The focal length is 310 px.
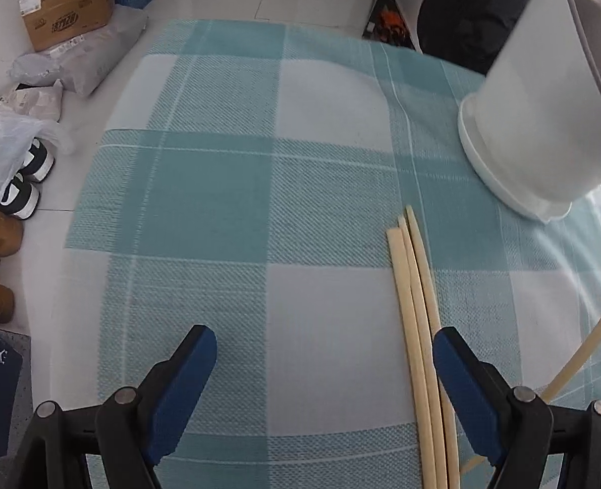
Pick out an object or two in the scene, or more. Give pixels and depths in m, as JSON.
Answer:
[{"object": "holder", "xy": [536, 118], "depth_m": 0.118}, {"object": "teal checked tablecloth", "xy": [223, 209], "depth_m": 0.142}]

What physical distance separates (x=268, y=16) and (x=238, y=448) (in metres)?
1.172

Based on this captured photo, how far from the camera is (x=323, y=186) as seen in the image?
156 millimetres

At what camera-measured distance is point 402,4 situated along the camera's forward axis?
0.908 m

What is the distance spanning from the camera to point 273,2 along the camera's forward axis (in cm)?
92.3

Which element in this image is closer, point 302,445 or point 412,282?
point 302,445

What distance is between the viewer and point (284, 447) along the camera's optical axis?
108mm

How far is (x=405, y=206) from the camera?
0.160 m

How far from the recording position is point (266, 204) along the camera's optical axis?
0.482ft

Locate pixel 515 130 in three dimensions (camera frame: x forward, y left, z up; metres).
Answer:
(0.135, -0.119, 0.065)

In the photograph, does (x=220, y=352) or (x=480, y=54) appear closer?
(x=220, y=352)

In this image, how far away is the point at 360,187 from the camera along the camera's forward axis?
16.0 cm

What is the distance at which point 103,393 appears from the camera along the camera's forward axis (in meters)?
0.101

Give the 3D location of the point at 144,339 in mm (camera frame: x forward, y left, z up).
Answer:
(114, 66, -39)

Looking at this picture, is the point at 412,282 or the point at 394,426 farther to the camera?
the point at 412,282

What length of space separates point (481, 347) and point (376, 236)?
8.2cm

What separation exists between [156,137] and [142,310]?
0.304 ft

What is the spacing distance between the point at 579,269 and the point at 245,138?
9.98 inches
